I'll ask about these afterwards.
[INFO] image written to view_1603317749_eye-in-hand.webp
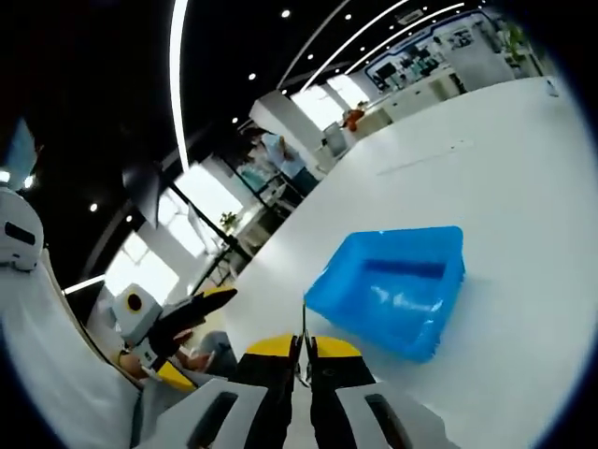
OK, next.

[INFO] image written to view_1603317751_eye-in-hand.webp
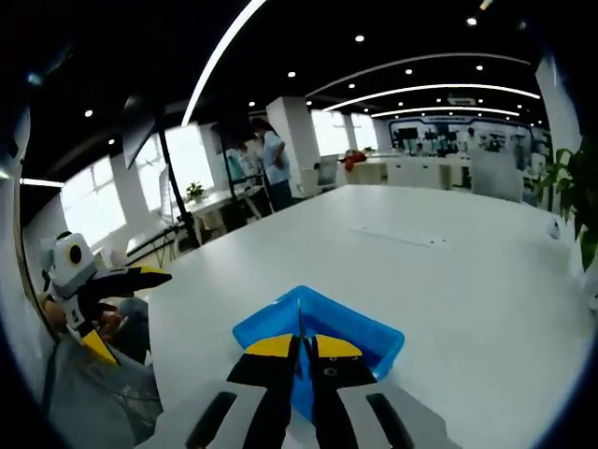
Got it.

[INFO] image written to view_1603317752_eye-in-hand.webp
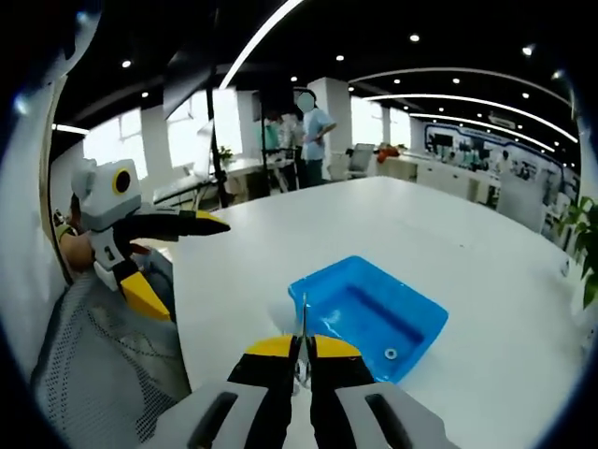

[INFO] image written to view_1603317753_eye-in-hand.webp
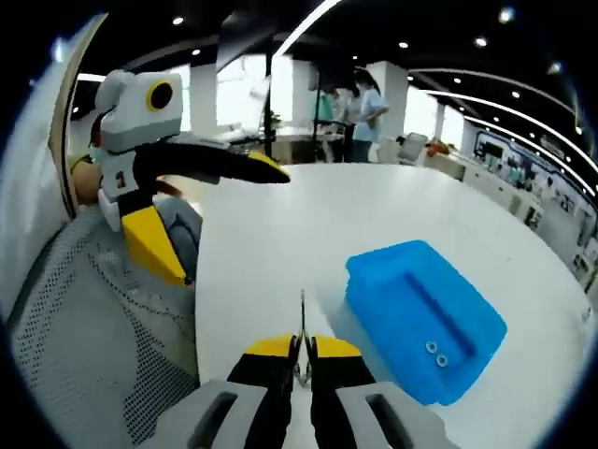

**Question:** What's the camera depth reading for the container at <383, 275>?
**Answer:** 0.218m

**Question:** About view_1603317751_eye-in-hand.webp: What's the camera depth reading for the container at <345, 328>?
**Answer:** 0.220m

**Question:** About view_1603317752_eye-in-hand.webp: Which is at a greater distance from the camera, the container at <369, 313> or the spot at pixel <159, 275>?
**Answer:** the spot at pixel <159, 275>

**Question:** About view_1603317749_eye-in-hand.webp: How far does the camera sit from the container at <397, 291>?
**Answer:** 0.205m

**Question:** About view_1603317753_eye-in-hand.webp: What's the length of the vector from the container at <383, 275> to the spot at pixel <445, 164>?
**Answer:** 2.989m

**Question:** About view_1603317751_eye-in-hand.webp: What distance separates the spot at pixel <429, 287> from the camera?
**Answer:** 0.270m

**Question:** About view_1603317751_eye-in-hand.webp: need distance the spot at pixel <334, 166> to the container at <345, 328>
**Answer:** 2.118m

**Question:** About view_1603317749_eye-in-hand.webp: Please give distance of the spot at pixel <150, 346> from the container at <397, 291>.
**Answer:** 0.306m

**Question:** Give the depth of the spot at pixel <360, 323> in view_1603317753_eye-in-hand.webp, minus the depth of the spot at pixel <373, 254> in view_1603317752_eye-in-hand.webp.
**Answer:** -0.196m

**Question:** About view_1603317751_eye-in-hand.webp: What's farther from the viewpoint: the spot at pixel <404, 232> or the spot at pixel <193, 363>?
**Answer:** the spot at pixel <404, 232>

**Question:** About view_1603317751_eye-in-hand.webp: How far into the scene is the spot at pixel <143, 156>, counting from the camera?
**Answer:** 2.848m

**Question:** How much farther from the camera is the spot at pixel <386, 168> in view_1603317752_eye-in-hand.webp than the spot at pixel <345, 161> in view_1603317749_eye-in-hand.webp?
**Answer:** 1.822m

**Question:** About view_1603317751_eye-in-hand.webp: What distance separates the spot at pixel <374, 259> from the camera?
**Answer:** 0.390m

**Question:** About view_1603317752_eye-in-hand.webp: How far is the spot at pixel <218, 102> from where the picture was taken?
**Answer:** 3.214m

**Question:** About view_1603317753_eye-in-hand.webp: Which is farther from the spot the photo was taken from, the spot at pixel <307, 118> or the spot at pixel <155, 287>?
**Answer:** the spot at pixel <307, 118>

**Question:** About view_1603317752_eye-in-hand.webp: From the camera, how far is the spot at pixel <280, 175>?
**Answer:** 2.199m

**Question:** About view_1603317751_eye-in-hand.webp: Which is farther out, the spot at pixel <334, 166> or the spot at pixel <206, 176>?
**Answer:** the spot at pixel <206, 176>

